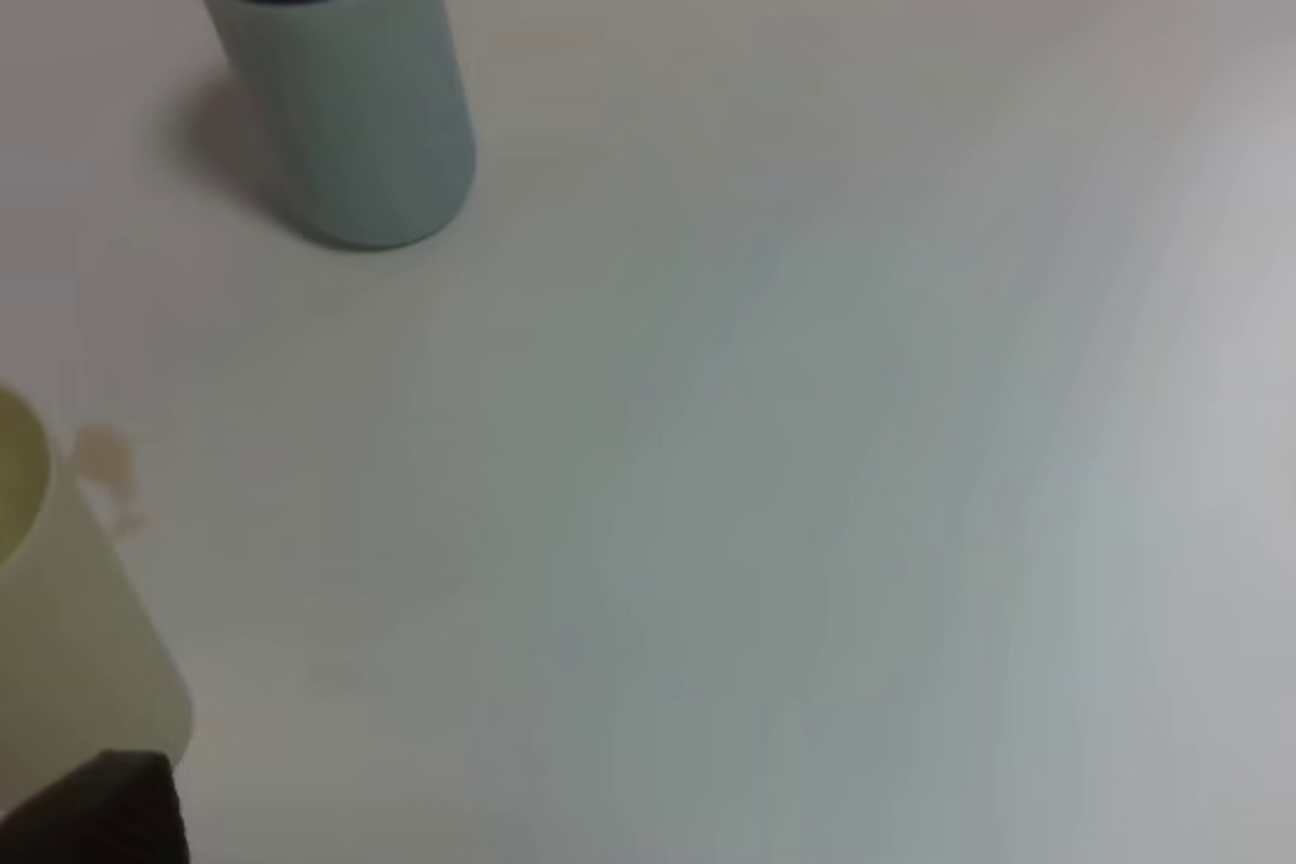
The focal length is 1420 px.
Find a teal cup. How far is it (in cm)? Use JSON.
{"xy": [343, 88], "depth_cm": 40.7}
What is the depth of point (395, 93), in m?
0.416
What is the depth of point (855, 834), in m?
0.345
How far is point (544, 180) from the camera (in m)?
0.492
